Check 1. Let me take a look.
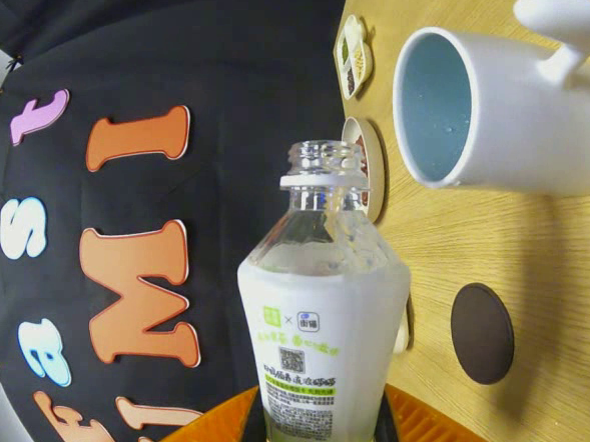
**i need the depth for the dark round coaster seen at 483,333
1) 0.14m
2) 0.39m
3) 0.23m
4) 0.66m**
3)

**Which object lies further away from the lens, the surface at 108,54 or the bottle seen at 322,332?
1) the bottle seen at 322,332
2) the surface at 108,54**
2)

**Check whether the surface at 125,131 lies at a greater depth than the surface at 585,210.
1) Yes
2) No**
1)

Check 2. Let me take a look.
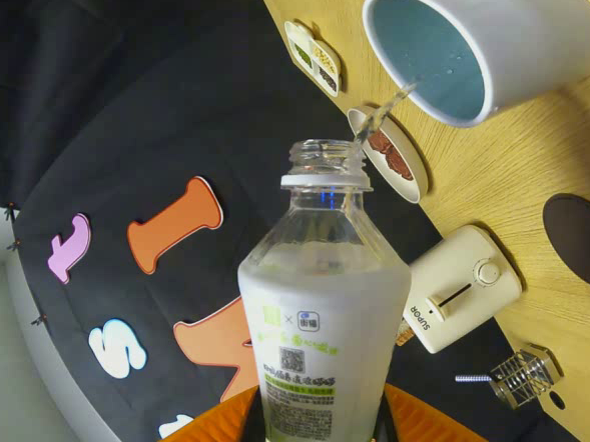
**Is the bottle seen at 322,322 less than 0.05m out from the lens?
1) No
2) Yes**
1)

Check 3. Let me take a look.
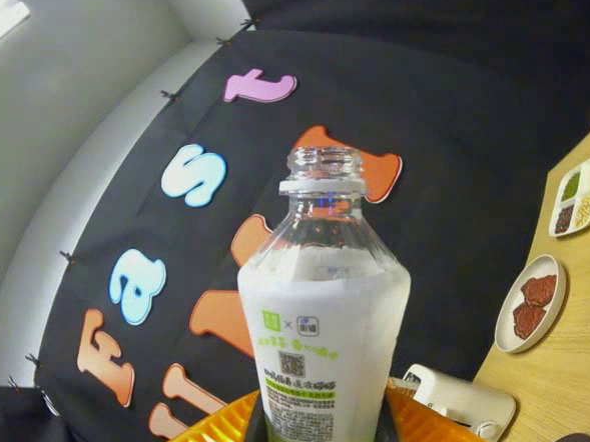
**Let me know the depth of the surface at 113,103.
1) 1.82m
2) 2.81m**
1)

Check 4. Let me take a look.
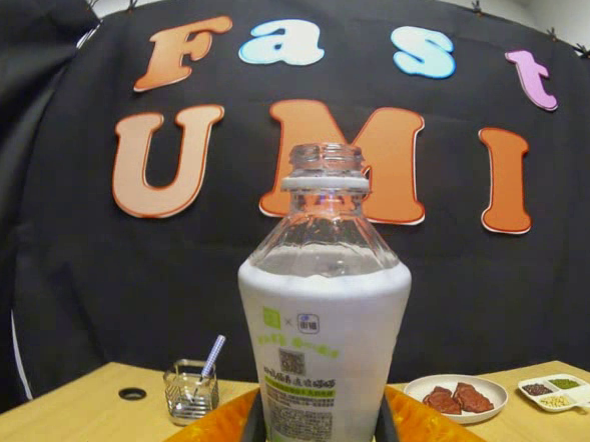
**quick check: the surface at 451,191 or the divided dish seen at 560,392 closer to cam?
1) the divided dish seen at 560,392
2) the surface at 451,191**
1)

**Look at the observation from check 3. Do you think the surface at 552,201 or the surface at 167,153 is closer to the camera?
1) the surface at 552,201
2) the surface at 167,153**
1)

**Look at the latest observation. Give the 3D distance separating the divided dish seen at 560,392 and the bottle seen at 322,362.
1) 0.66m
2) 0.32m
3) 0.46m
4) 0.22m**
1)

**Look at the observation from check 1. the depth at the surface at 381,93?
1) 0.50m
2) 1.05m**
1)

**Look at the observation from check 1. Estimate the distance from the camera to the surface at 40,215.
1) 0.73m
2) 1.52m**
1)

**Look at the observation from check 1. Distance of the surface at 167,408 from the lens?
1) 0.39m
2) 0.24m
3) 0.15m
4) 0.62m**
4)

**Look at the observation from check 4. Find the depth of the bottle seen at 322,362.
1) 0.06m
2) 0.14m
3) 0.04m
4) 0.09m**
4)

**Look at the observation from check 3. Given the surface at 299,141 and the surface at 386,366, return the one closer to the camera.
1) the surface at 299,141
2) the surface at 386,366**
2)

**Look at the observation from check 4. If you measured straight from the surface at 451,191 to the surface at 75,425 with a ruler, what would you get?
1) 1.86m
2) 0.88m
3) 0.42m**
2)

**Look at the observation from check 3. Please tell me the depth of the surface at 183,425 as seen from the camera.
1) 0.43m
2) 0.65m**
2)

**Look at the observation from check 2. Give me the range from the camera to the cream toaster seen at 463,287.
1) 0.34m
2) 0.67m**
1)

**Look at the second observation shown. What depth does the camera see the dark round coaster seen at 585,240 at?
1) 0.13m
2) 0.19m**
2)

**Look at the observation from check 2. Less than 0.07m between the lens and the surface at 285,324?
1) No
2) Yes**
1)

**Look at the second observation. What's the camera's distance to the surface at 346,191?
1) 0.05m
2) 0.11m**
2)

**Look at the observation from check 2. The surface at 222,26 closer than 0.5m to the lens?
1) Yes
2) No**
2)

